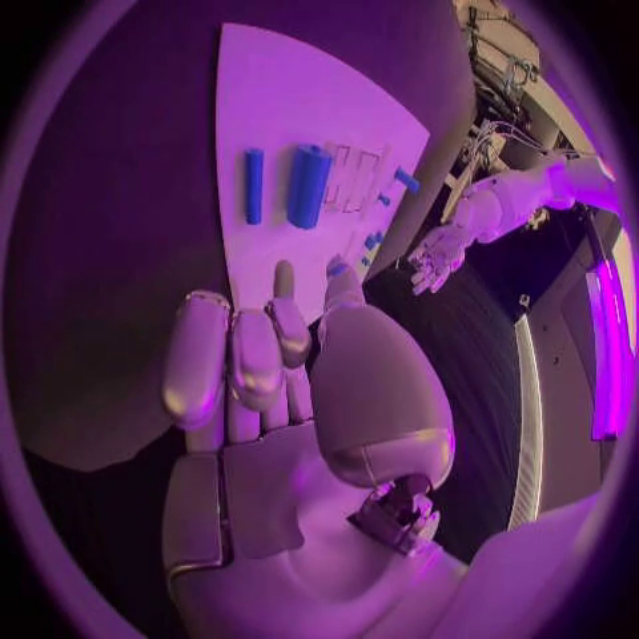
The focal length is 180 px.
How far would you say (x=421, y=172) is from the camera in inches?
13.22

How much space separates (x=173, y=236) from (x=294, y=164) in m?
0.107

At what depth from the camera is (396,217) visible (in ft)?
1.318

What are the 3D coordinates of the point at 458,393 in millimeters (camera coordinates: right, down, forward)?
(948, 396, 936)

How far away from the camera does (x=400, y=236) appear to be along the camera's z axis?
53.8 centimetres

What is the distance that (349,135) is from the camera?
156 millimetres

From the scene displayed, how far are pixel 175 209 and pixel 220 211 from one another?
0.121 feet

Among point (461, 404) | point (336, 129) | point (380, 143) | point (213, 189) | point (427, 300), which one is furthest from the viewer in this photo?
point (427, 300)

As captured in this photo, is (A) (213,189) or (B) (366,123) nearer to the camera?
(A) (213,189)

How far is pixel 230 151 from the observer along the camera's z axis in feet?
0.327

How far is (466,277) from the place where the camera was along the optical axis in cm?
174.9

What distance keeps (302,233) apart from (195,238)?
12.5 centimetres

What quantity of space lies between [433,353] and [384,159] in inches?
42.46

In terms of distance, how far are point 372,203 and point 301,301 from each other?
0.182 m

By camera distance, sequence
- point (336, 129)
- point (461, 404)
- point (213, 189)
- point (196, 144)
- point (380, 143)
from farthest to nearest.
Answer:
point (461, 404)
point (380, 143)
point (336, 129)
point (213, 189)
point (196, 144)

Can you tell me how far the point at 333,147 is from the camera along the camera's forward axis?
0.488 feet

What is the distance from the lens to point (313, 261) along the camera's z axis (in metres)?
0.268

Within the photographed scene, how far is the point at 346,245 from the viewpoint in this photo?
30.8cm

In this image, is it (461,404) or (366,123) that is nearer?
(366,123)

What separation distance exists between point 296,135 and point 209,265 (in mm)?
123

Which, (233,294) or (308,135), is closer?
(308,135)

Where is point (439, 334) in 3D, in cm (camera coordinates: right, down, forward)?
(87.5, 9.0, 109.5)

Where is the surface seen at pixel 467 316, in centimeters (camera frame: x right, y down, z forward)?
(146.2, -2.1, 137.1)
